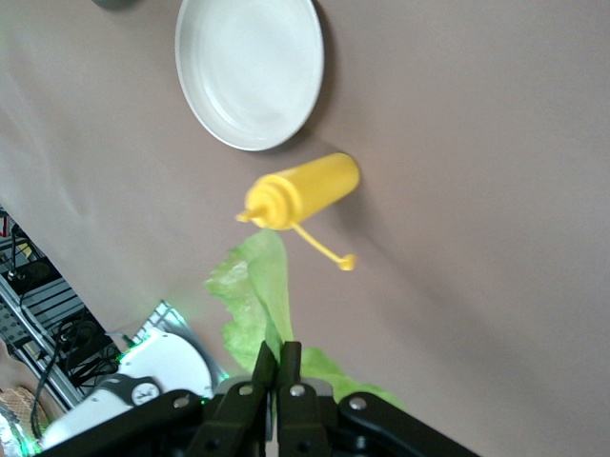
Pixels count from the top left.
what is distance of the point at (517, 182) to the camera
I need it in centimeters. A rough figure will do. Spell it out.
thirty-four centimetres
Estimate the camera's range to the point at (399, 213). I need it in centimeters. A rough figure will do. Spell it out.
forty centimetres
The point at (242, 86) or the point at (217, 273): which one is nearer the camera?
the point at (217, 273)
